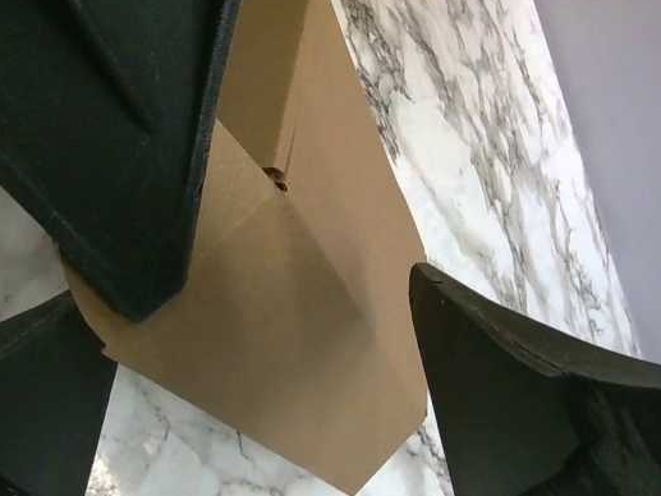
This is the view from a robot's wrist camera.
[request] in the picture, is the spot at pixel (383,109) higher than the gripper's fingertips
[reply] Yes.
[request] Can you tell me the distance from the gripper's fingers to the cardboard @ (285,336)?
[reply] 2.2 cm.
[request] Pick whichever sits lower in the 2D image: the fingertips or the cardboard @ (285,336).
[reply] The cardboard @ (285,336).
